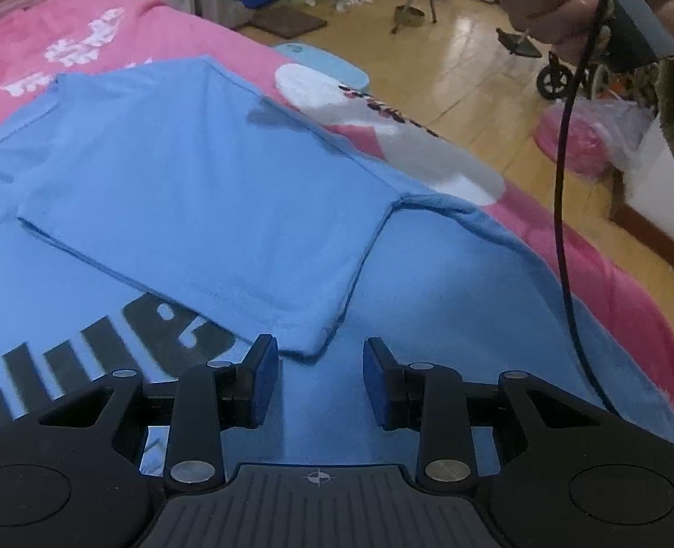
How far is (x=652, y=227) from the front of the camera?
93.1 centimetres

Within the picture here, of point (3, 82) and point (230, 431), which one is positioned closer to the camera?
point (230, 431)

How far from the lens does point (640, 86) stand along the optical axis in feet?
4.08

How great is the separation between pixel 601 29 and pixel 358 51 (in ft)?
4.53

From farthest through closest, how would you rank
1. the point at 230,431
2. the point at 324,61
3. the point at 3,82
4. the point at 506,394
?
the point at 324,61, the point at 3,82, the point at 230,431, the point at 506,394

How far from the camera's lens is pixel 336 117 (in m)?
0.27

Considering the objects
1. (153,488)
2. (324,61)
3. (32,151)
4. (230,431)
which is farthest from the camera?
(324,61)

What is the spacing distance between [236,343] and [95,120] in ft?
0.58

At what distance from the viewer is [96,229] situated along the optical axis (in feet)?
0.61

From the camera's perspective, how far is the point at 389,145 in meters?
0.26

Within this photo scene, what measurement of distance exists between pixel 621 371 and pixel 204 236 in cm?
22.6

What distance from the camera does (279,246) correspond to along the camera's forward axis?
19.9cm

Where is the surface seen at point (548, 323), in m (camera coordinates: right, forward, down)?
(0.108, 0.200, 0.026)

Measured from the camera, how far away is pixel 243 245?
0.643 feet

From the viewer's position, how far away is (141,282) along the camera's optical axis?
0.583ft

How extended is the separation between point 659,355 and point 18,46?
0.58m

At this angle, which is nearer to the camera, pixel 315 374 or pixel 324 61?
pixel 315 374

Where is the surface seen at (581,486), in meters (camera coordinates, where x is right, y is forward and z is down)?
(0.039, 0.054, 0.034)

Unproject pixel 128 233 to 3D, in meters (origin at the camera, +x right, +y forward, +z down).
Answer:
(-0.100, 0.188, -0.018)

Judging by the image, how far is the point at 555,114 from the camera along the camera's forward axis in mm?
1095

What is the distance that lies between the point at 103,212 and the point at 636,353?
0.971 feet

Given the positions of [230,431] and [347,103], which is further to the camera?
[347,103]

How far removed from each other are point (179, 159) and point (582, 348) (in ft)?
0.78
